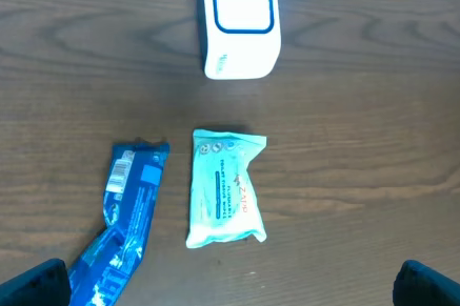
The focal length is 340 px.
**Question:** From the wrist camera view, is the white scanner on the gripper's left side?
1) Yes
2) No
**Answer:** 2)

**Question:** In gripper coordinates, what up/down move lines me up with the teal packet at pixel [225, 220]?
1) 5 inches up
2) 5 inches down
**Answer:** 2)

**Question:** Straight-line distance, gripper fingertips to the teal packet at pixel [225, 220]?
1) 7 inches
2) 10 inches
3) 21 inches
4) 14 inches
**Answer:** 2)

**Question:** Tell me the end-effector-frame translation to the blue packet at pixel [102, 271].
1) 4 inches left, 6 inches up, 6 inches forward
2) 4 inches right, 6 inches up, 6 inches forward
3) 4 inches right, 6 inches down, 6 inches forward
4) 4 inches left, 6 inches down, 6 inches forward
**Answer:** 4)

